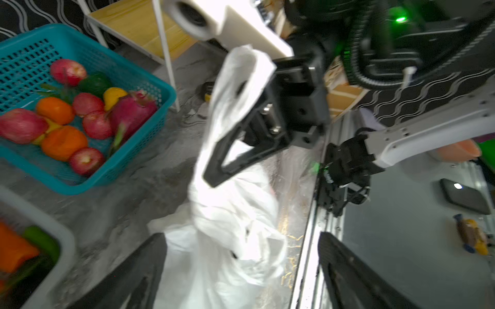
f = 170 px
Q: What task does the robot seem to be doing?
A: It seems to be handling a white bag or cloth on the table near baskets of produce.
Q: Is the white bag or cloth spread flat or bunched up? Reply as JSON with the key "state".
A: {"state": "bunched up"}
Q: hand lined up w/ the spot at (241, 80) to within 5.1 centimeters? (Y/N)
A: N
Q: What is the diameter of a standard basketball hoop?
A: About 45 cm (18 inches)
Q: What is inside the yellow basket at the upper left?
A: The basket is teal, holding fruit and vegetables.
Q: Work out how far the spot at (241, 80) is from the camera's viewpoint. Use cm. Round it. Tell me briefly.
A: Depth: 12 centimeters.
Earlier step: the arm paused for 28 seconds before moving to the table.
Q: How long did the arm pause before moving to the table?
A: 28 seconds
